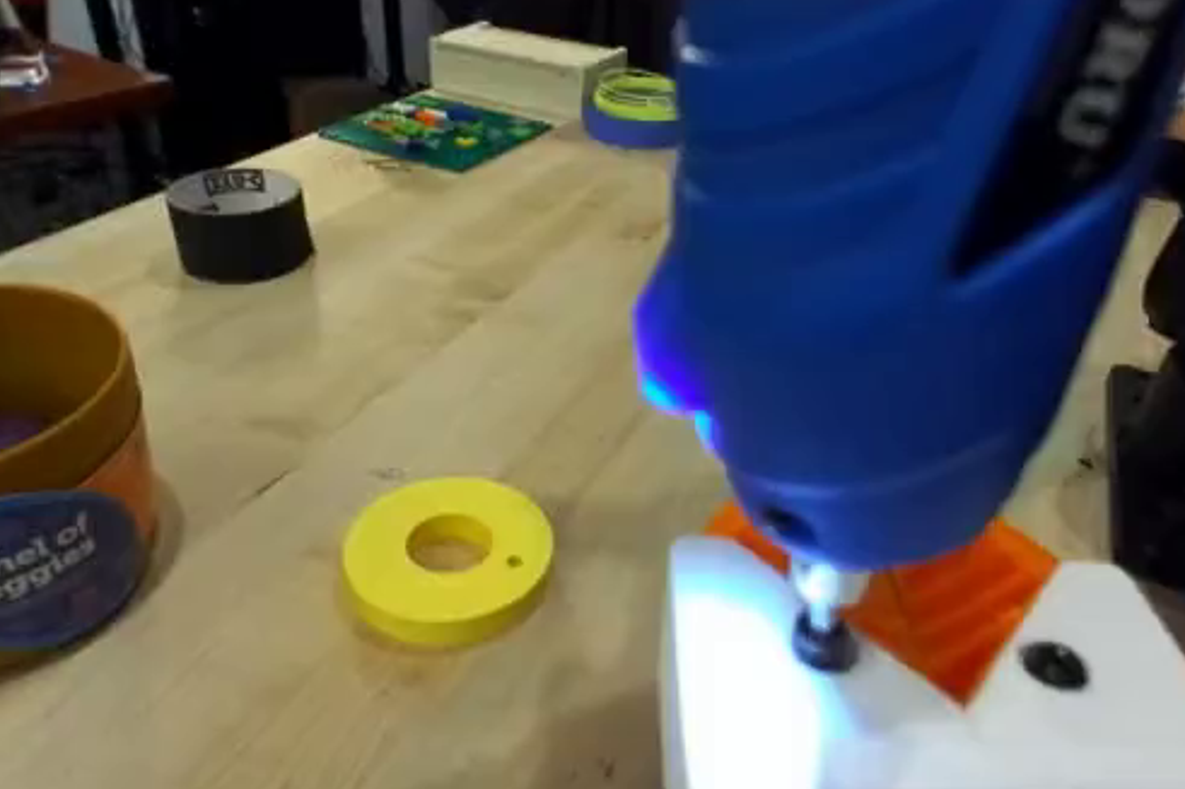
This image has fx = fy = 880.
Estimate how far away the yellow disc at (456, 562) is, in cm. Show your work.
Real size ~ 8.4 cm
Edges: (343, 562), (549, 562)
Apparent size = 549 - 343 = 206 px
Depth = focal length * real size / apparent size = 880 * 8.4 / 206 = 35.9 cm
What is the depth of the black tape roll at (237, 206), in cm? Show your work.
Real size ~ 7.9 cm
Edges: (177, 239), (302, 210)
Apparent size = sqrt((302 - 177)**2 + (239 - 210)**2) = 128 px
Depth = focal length * real size / apparent size = 880 * 7.9 / 128 = 54.3 cm
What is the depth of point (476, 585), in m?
0.36
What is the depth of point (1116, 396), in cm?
52.1
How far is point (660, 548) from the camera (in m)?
0.40
